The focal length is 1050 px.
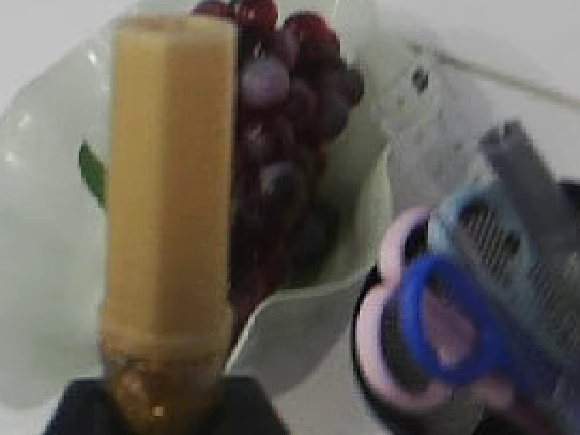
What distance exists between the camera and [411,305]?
270 mm

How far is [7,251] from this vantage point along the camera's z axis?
1.542ft

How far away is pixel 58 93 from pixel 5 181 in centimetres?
5.2

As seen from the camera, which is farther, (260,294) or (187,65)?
(260,294)

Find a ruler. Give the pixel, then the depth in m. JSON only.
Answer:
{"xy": [570, 260], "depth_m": 0.290}

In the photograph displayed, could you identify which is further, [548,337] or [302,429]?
[302,429]

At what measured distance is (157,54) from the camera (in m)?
0.096

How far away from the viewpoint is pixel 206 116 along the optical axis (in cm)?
9.9

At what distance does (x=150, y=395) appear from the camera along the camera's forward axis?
10.4 centimetres

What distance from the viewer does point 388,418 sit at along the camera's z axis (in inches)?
10.63

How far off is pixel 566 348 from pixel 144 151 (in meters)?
0.221

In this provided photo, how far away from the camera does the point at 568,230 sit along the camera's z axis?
288mm

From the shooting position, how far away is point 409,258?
0.953 ft

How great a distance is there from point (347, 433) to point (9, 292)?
166mm

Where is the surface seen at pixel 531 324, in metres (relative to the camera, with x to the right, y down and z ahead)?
(0.063, 0.028, 0.290)

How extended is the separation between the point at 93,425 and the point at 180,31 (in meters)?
0.040

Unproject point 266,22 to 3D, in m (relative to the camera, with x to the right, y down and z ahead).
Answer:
(-0.009, -0.072, 0.389)

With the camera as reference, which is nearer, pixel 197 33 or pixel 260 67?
pixel 197 33
